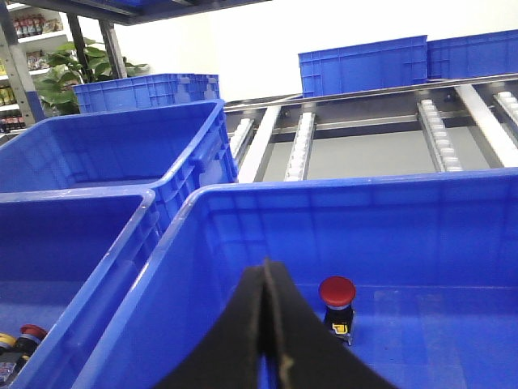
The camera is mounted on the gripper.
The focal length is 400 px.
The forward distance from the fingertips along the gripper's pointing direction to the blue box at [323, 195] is 0.325 m.
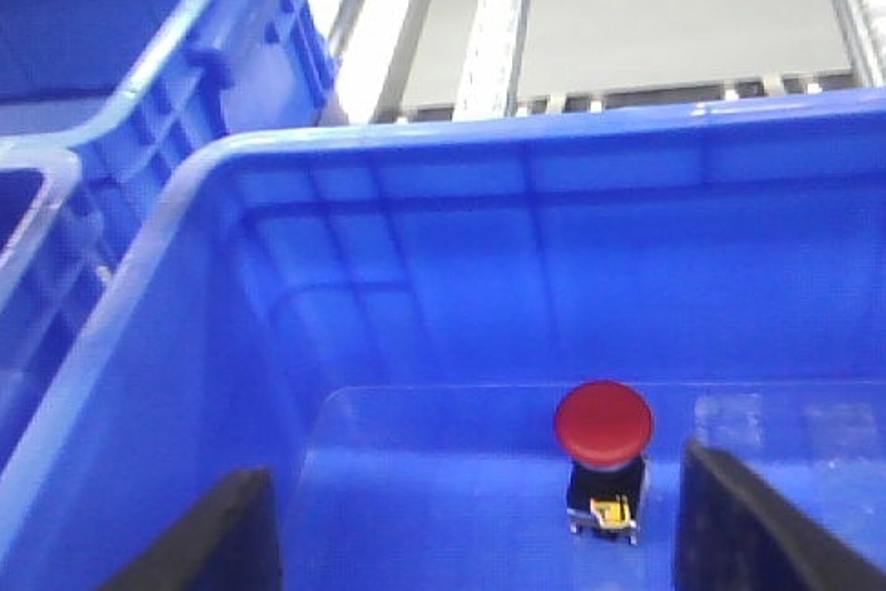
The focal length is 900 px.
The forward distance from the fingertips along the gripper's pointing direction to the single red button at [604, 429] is 0.211 m.
